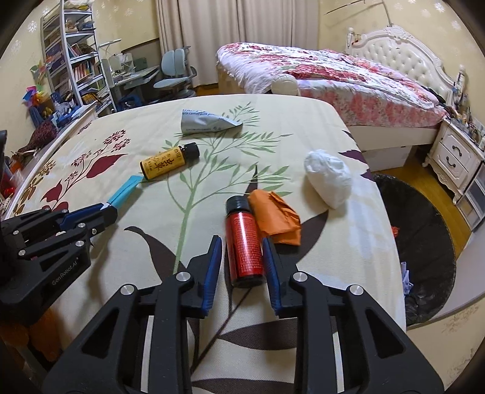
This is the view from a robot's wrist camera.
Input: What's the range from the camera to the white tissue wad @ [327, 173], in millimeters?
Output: It's roughly 148 mm from the lens.
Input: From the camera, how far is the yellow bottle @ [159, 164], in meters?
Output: It's about 0.192 m away.
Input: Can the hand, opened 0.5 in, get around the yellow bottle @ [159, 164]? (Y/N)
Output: N
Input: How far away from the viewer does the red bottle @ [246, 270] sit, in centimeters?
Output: Approximately 10.7 cm.
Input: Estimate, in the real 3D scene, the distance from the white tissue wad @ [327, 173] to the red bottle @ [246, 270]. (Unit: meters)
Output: I get 0.104 m.
